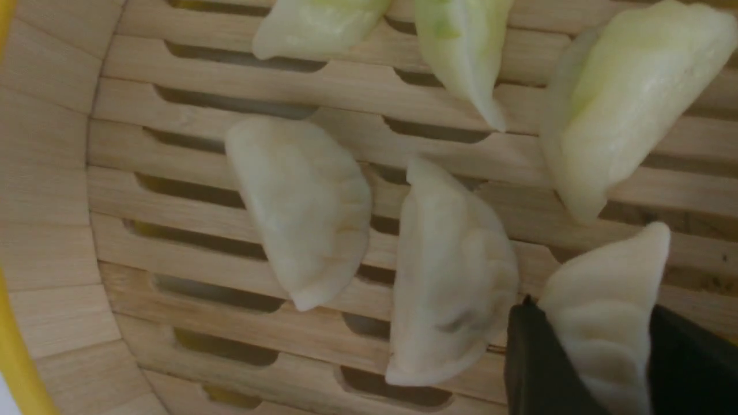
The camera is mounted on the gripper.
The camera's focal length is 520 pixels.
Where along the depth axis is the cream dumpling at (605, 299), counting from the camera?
10.1 centimeters.
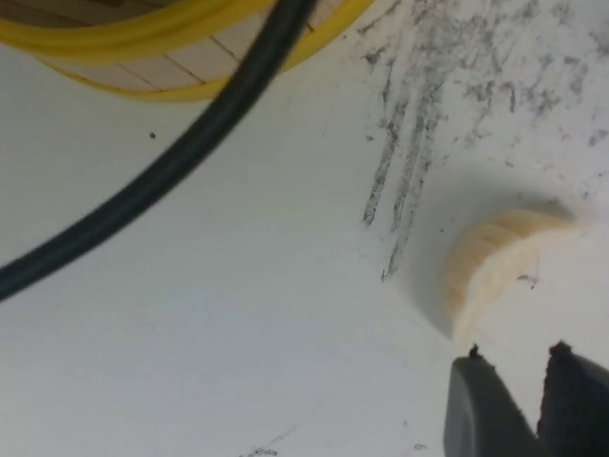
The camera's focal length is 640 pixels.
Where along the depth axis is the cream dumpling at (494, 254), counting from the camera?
21.0 centimeters.
